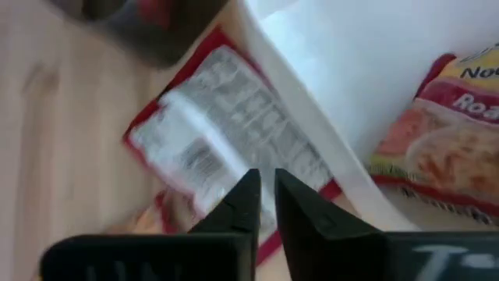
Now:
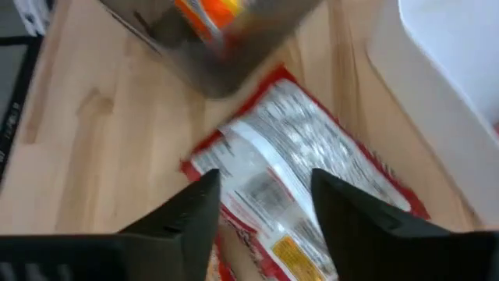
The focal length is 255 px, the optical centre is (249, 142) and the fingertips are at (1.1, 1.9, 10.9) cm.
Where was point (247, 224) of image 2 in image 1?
[184, 188]
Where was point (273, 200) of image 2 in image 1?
[207, 166]
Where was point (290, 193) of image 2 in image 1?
[222, 159]
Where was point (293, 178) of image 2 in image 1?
[225, 144]
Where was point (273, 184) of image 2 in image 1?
[206, 152]
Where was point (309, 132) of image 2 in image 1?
[241, 100]
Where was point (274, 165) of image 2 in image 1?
[208, 134]
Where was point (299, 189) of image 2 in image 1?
[230, 153]
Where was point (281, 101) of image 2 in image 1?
[217, 69]
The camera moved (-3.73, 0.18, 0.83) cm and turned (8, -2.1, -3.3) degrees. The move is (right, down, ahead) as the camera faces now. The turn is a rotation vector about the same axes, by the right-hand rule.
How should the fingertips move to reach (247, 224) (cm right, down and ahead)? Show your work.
Match in image 1: (184, 188)
Lens distortion: small
With the camera's turn undone = (184, 188) rotated by (-8, 2.1, 3.3) degrees = (188, 222)
Parallax in x = 188 - 247 = -59 px
Pixels from centre = 188 - 249 = -61 px
Depth = (focal length × move right - pixels from centre × move ahead) / parallax = (255 × (-3.73) - (-61) × 0.83) / (-59) = (-951.15 - (-50.63)) / (-59) = -900.52 / (-59) = 15.3 cm
Right of the camera = (x - centre x) × depth / focal length = (247 - 249) × 15.3 / 255 = -0.1 cm
Down from the camera = (y - centre y) × depth / focal length = (224 - 142) × 15.3 / 255 = 4.9 cm
From the fingertips = (right, down, depth) - fingertips = (-0.1, 4.9, 15.3) - (1.1, 1.9, 10.9) = (-1.2, 3.0, 4.4) cm
Between the fingers? no
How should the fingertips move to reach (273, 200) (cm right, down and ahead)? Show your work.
Match in image 1: (207, 166)
Lens distortion: small
With the camera's turn undone = (207, 166) rotated by (-8, 2.1, 3.3) degrees = (213, 200)
Parallax in x = 213 - 273 = -60 px
Pixels from centre = 213 - 249 = -36 px
Depth = (focal length × move right - pixels from centre × move ahead) / parallax = (255 × (-3.73) - (-36) × 0.83) / (-60) = (-951.15 - (-29.88)) / (-60) = -921.27 / (-60) = 15.4 cm
Right of the camera = (x - centre x) × depth / focal length = (273 - 249) × 15.4 / 255 = 1.4 cm
Down from the camera = (y - centre y) × depth / focal length = (200 - 142) × 15.4 / 255 = 3.5 cm
From the fingertips = (right, down, depth) - fingertips = (1.4, 3.5, 15.4) - (1.1, 1.9, 10.9) = (0.3, 1.6, 4.5) cm
Between the fingers? no
